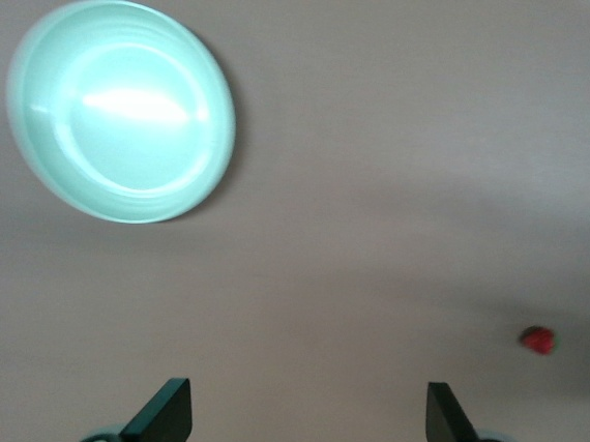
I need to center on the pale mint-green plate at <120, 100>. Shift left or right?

left

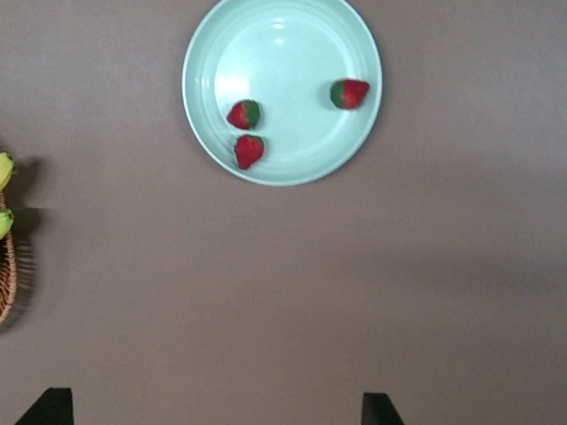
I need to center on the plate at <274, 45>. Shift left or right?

right

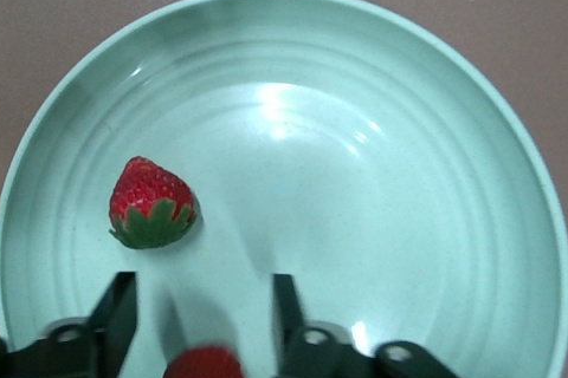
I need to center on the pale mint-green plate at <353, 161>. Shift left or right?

right

